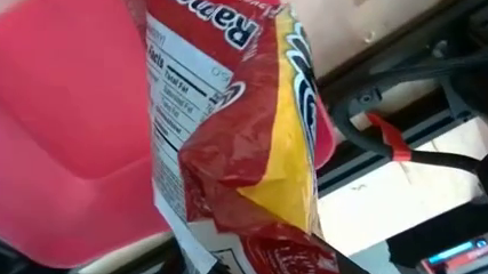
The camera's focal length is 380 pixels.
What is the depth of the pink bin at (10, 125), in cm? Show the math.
True span ≈ 13.3 cm
Opposite edges: (1, 13), (35, 260)
Span in the image = √((35 - 1)² + (260 - 13)²) = 249 px
Distance from the camera = focal length · true span / span in the image = 380 · 13.3 / 249 = 20.3 cm
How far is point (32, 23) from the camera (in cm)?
19.4
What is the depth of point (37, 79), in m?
0.213
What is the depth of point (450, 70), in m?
0.206
